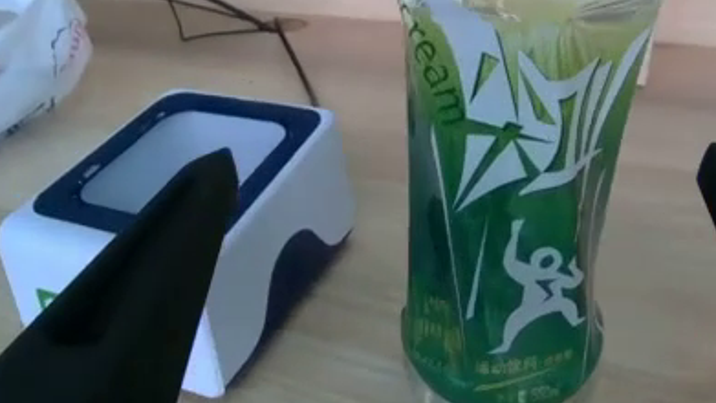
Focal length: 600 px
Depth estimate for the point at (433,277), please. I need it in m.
0.173 meters
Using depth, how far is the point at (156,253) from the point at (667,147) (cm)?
33.0 centimeters
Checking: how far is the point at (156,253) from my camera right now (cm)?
9.5 centimeters
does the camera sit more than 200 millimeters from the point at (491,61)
nope
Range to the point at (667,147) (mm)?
343 millimeters
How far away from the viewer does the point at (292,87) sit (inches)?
18.5 inches
